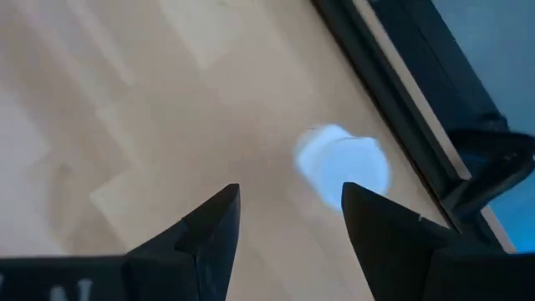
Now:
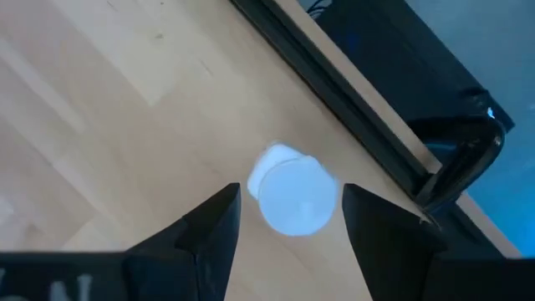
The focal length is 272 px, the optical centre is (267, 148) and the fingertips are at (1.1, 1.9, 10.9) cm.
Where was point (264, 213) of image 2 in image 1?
[318, 188]
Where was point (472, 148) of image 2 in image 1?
[507, 161]
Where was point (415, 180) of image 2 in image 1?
[445, 183]
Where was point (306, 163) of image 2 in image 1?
[363, 143]
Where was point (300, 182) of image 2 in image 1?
[357, 160]
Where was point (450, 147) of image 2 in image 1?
[483, 159]
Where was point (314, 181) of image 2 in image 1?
[370, 161]
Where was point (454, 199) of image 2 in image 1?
[481, 206]
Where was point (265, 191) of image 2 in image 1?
[319, 167]
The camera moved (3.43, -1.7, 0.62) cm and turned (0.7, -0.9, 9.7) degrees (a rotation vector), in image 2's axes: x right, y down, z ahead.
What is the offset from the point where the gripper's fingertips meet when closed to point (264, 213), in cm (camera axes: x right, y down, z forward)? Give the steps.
Match in image 1: (318, 188)
Lens distortion: small
With the camera's turn undone = (318, 188) rotated by (-0.7, 0.9, -9.7) degrees = (329, 182)
Parallax in x = 329 - 264 = 65 px
Pixels from centre = 329 - 267 = 62 px
Depth = (focal length * move right - pixels from centre * move ahead) / parallax = (272 * 3.43 - 62 * 0.62) / 65 = (932.96 - 38.44) / 65 = 894.52 / 65 = 13.8 cm
Right of the camera = (x - centre x) * depth / focal length = (264 - 267) * 13.8 / 272 = -0.2 cm
Down from the camera = (y - centre y) * depth / focal length = (213 - 148) * 13.8 / 272 = 3.3 cm
From the fingertips = (right, down, depth) - fingertips = (-0.2, 3.3, 13.8) - (1.1, 1.9, 10.9) = (-1.3, 1.4, 2.9) cm
Would closing now pinch that exact spot? no
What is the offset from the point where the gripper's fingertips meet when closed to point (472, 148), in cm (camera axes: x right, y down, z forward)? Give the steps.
Match in image 1: (507, 161)
Lens distortion: small
With the camera's turn undone = (507, 161) rotated by (-0.7, 0.9, -9.7) degrees = (514, 123)
Parallax in x = 514 - 472 = 42 px
Pixels from centre = 514 - 267 = 247 px
Depth = (focal length * move right - pixels from centre * move ahead) / parallax = (272 * 3.43 - 247 * 0.62) / 42 = (932.96 - 153.14) / 42 = 779.82 / 42 = 18.6 cm
Right of the camera: about 14.3 cm
Down from the camera: about 0.0 cm
From the fingertips = (right, down, depth) - fingertips = (14.3, 0.0, 18.6) - (1.1, 1.9, 10.9) = (13.2, -1.9, 7.7) cm
Would closing now pinch that exact spot? no
